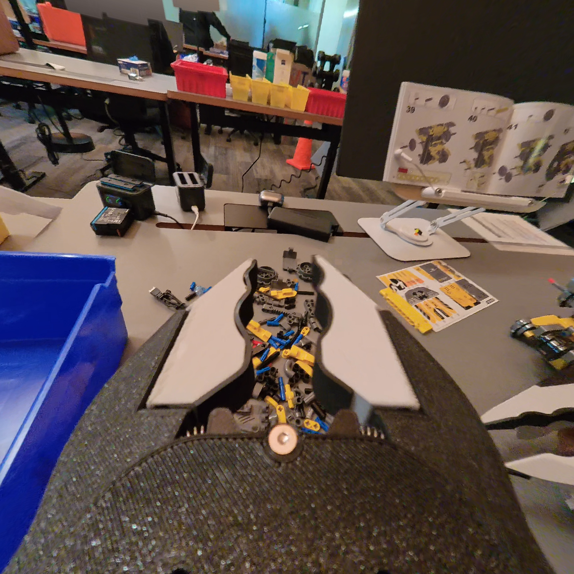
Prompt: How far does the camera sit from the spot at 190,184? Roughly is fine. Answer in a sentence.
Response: In this image, the depth of the spot at 190,184 is roughly 0.46 meters.

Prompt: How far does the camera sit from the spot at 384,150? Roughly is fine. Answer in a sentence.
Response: In this image, the depth of the spot at 384,150 is roughly 0.36 meters.

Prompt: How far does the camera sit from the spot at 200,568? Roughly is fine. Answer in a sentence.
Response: In this image, the depth of the spot at 200,568 is roughly 0.04 meters.

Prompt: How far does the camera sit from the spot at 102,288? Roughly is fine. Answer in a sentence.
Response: In this image, the depth of the spot at 102,288 is roughly 0.19 meters.

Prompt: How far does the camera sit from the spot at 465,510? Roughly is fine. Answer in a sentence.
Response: In this image, the depth of the spot at 465,510 is roughly 0.04 meters.

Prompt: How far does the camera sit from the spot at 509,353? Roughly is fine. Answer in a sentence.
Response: In this image, the depth of the spot at 509,353 is roughly 0.35 meters.

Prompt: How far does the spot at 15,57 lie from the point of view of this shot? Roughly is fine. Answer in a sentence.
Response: The camera sees the spot at 15,57 at a depth of 1.26 meters.

